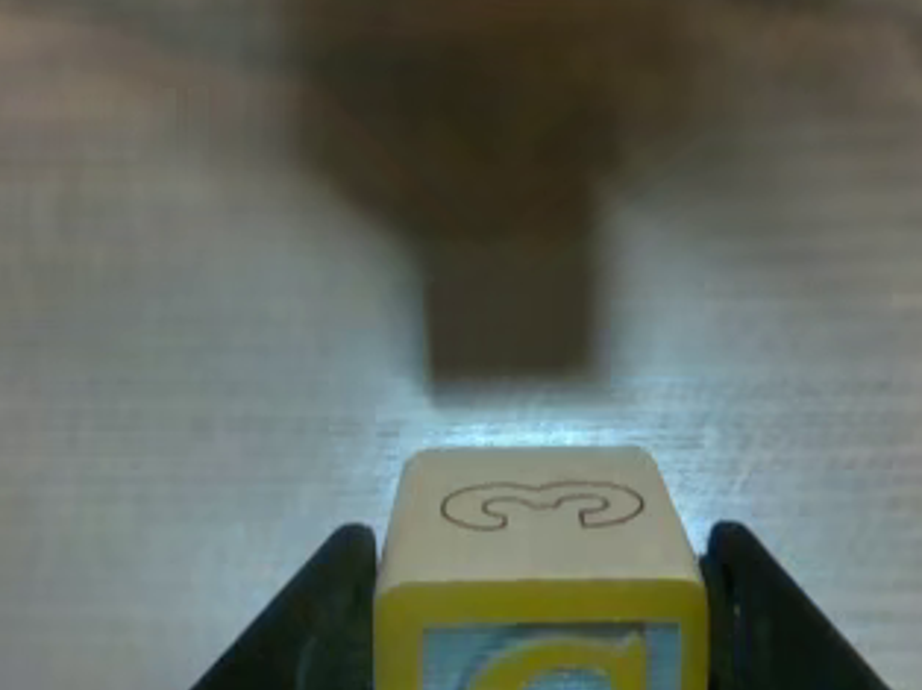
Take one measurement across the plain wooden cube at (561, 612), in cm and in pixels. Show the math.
Actual size ~ 2.7 cm
Edges: (377, 612), (706, 612)
Size in the image = 706 - 377 = 329 px
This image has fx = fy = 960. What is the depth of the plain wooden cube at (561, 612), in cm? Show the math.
Distance = focal length * actual size / size in the image = 960 * 2.7 / 329 = 7.9 cm
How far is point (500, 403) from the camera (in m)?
0.142
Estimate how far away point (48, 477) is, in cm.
14.2
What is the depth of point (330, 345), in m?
0.139
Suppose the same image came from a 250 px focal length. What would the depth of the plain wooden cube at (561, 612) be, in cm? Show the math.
Distance = focal length * actual size / size in the image = 250 * 2.7 / 329 = 2.1 cm
